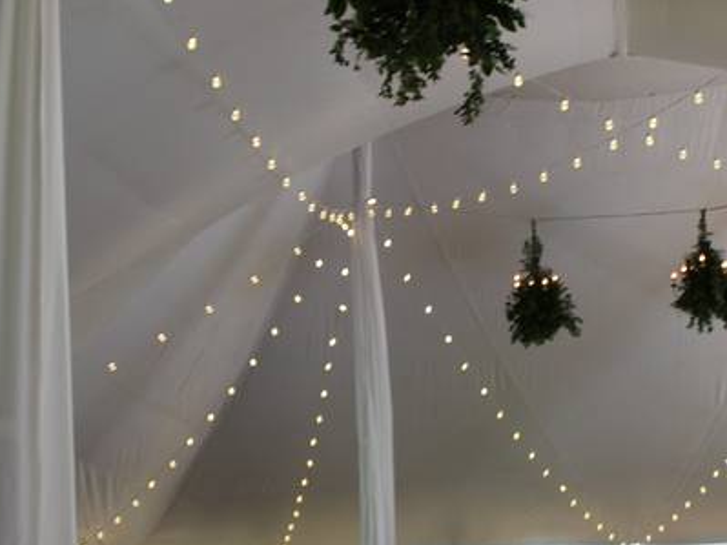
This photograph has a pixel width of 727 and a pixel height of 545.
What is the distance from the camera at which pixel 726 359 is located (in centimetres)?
1508

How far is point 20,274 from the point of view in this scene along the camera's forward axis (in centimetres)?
491

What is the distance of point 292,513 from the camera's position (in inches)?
685

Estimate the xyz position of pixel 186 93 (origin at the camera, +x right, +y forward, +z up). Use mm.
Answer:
(-1056, 9059, 1074)

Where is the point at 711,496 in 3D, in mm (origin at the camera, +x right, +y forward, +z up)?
(4041, 16790, -2605)

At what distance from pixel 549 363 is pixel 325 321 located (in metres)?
2.39

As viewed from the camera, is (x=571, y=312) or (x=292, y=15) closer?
(x=292, y=15)

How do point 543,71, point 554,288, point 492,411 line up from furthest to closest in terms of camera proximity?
1. point 492,411
2. point 554,288
3. point 543,71

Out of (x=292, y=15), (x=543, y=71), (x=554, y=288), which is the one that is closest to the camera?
(x=292, y=15)

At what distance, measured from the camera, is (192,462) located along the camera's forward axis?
16413 mm

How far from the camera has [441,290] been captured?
49.1 feet

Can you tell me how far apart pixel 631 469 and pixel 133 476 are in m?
5.48

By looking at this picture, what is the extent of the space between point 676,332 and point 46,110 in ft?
35.4

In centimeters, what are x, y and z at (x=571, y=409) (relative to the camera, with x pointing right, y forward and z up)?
(223, 1570, -147)

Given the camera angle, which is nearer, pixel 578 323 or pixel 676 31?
pixel 676 31

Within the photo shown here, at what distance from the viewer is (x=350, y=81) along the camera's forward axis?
1004 centimetres

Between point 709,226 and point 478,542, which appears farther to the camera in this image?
point 478,542

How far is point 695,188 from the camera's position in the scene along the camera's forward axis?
1400 cm

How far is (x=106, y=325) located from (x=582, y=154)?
462cm

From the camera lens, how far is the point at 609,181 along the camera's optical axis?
14057mm

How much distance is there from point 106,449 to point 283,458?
2.37 meters

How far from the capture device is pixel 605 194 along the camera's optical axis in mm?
14196

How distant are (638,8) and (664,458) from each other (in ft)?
24.0
